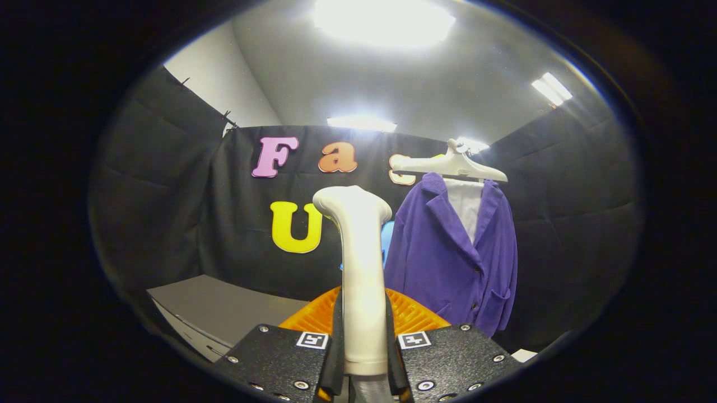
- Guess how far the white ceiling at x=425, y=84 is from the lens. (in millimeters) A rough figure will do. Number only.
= 1598
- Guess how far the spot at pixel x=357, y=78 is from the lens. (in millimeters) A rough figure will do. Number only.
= 1590
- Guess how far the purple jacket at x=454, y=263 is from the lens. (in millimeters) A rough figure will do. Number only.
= 372
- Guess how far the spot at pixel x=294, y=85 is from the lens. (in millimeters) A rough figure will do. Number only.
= 1588
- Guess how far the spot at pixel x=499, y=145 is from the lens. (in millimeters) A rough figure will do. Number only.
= 916
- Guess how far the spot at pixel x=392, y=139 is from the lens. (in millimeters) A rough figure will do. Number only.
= 1162
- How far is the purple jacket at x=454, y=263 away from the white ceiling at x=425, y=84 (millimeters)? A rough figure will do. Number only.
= 2282
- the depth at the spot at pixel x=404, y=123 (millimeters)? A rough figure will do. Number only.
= 2656
